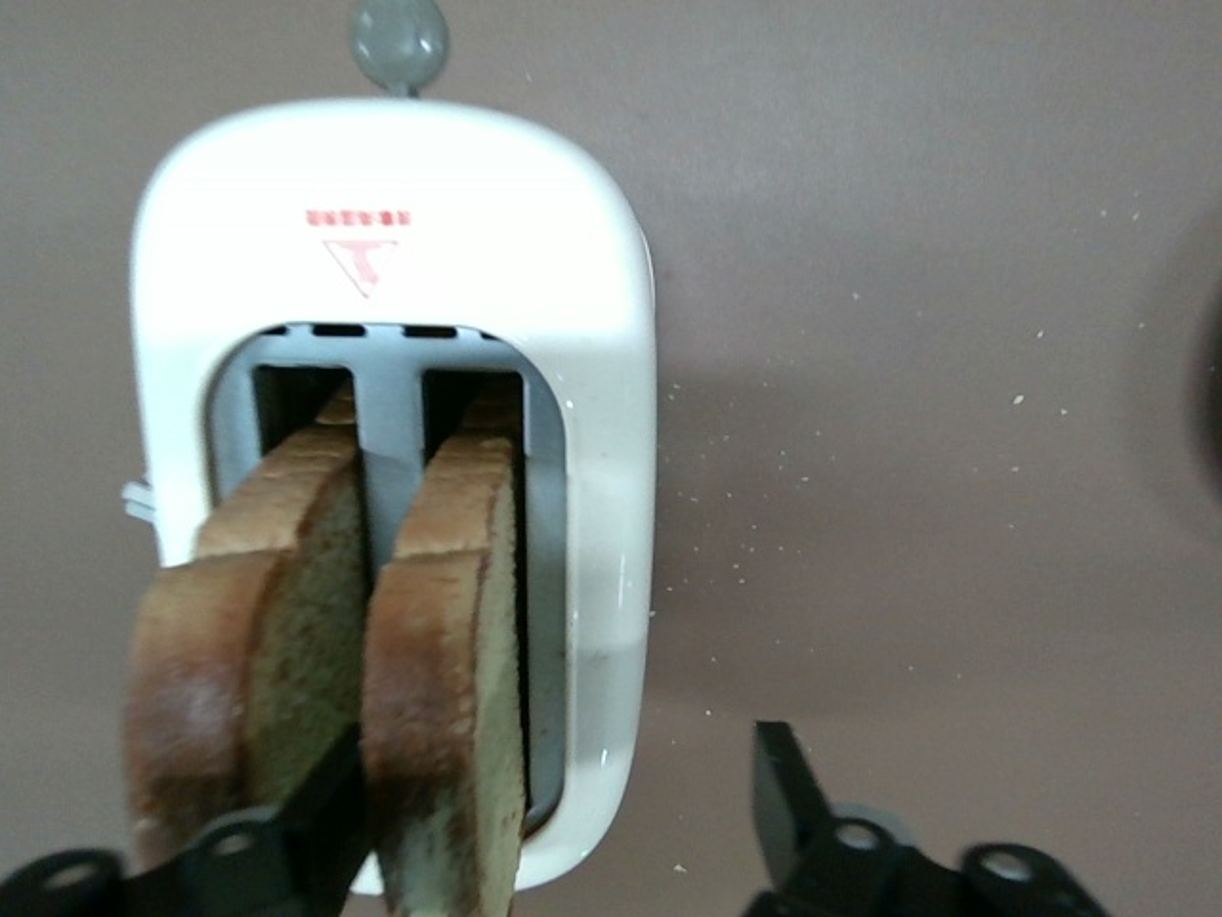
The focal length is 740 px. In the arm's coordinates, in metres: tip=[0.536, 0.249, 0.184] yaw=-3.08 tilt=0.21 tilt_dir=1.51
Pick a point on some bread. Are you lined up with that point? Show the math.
Bread: pixel (243, 688)
Where the gripper would land: (580, 672)
Gap right in the picture: about -0.052 m
Gap up in the picture: about 0.035 m (measured parallel to the ground, though from here the point appears below the landing spot)
Picture right, in the arm's axes = (cos(yaw), sin(yaw)) = (cos(-3.08), sin(-3.08)) = (-0.998, -0.062)
Picture up, in the arm's axes = (-sin(yaw), cos(yaw)) = (0.062, -0.998)
Move = gap right * picture right + gap up * picture up = -0.052 * (-0.998, -0.062) + 0.035 * (0.062, -0.998) = (0.054, -0.032) m
Goal = tip + move = (0.536, 0.249) + (0.054, -0.032) = (0.590, 0.217) m
Distance to move = sqrt(0.054^2 + (-0.032)^2) = 0.063 m
Lined up (within 0.02 m)? 0.063 >= 0.02, so no
